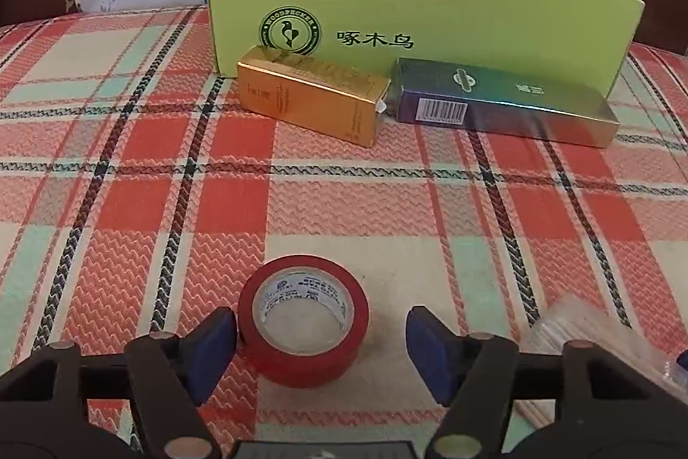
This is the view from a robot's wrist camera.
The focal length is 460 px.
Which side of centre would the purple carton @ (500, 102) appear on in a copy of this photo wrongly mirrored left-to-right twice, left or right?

right

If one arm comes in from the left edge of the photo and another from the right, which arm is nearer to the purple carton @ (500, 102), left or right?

right

